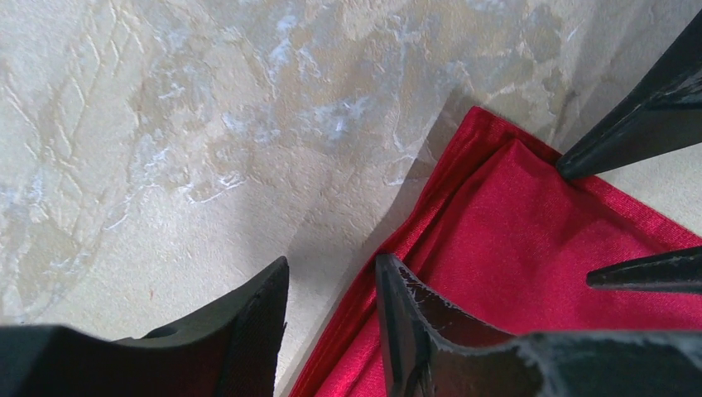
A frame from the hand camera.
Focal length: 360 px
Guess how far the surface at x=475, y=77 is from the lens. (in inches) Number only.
5.3
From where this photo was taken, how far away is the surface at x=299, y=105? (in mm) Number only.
135
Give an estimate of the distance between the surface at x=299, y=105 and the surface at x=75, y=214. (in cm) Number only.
10.1
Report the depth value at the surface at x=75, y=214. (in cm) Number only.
14.2
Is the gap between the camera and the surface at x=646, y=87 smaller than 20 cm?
yep
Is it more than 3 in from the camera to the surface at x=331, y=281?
yep
